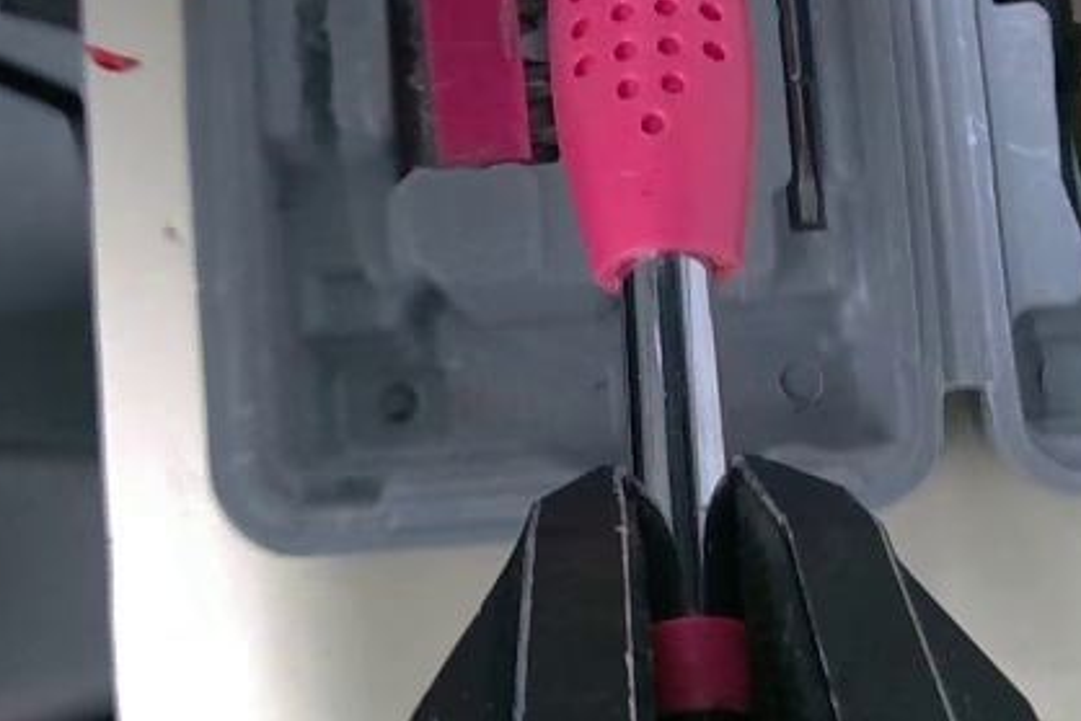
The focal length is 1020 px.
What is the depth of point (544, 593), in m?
0.070
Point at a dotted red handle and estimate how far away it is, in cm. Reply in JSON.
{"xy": [650, 32], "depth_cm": 10.7}
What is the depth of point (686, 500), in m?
0.091
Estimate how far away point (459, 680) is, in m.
0.067
